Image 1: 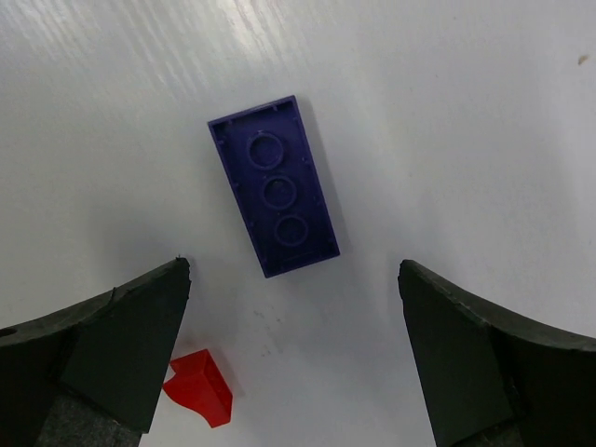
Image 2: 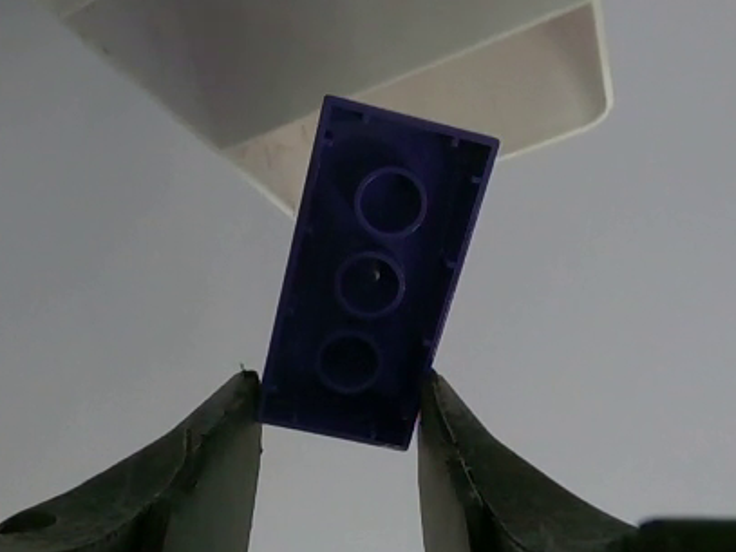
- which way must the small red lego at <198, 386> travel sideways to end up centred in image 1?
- Right.
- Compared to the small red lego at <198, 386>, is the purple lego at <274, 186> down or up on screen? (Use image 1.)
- Up.
